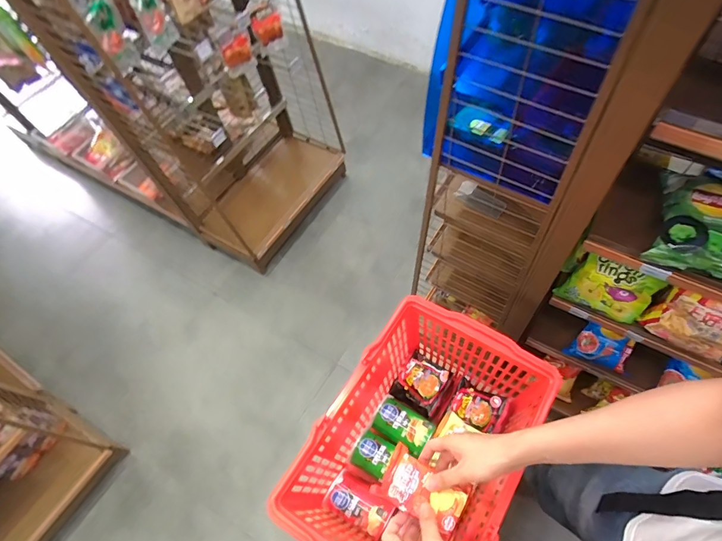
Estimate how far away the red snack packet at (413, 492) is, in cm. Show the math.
Edge pixels: (386, 467), (461, 516)
True span ≈ 12.0 cm
Span in the image = √((461 − 386)² + (516 − 467)²) = 90 px
Focal length ≈ 430 px
Distance from the camera = focal length × true span / span in the image = 430 × 12.0 / 90 = 57.3 cm
